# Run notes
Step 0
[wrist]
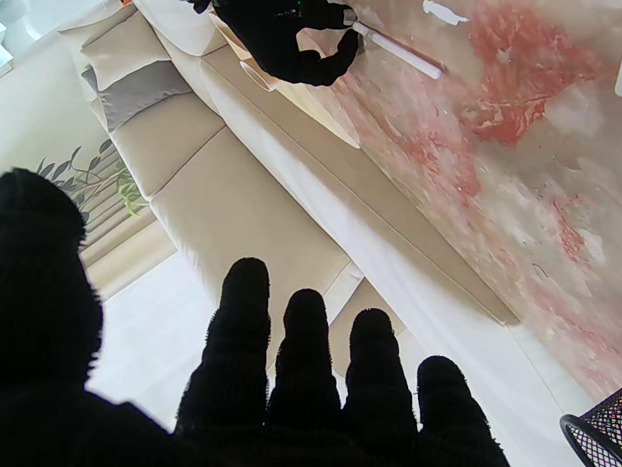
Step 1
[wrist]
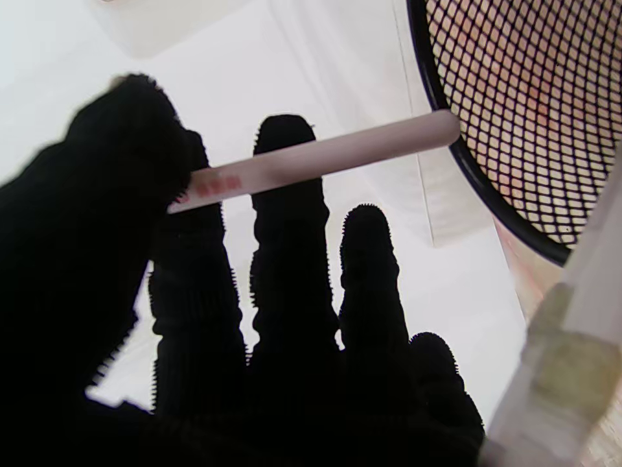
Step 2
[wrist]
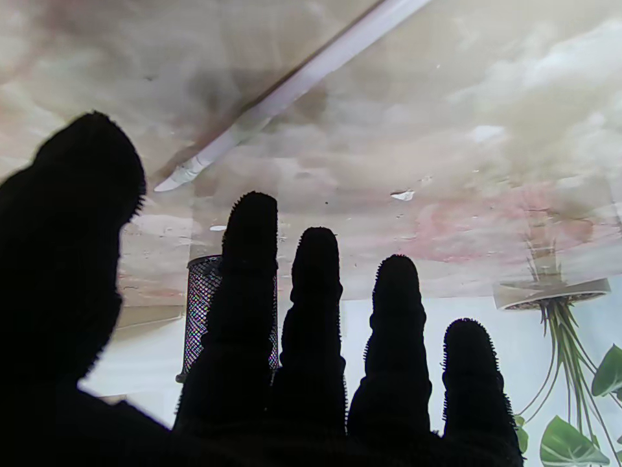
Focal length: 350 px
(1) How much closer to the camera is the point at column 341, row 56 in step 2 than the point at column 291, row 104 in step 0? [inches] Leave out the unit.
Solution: 24
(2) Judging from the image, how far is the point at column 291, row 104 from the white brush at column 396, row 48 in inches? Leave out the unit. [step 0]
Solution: 16
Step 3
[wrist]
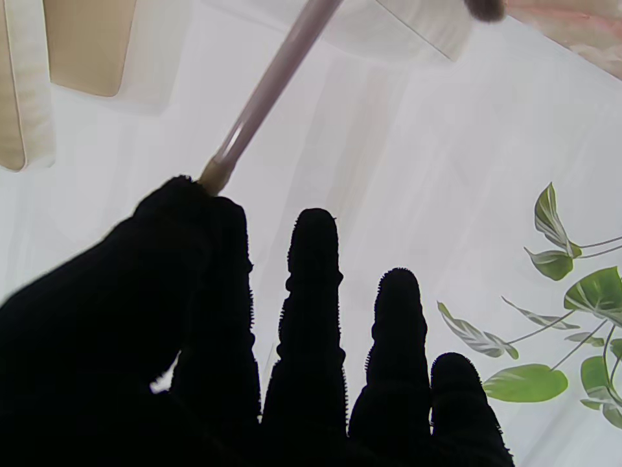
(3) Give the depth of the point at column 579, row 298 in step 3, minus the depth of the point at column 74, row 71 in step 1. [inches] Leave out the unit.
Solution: 10
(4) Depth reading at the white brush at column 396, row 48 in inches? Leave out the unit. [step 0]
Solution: 13
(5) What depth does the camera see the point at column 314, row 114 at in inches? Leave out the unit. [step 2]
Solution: 5
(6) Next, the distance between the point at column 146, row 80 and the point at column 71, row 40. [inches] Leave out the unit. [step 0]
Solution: 13
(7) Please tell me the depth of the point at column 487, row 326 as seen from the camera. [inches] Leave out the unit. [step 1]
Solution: 17
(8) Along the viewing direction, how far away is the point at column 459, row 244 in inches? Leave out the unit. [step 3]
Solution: 20
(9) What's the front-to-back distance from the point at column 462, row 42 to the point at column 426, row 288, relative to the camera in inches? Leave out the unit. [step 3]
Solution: 4
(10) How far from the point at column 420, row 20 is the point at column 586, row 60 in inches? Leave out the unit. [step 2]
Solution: 2
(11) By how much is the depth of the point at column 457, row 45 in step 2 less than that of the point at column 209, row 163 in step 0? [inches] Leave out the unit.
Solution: 23
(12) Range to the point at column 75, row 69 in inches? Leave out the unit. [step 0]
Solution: 34
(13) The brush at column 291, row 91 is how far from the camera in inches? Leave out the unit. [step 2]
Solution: 5
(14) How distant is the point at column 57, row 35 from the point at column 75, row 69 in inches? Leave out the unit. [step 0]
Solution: 7
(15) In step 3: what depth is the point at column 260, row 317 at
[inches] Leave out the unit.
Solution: 18
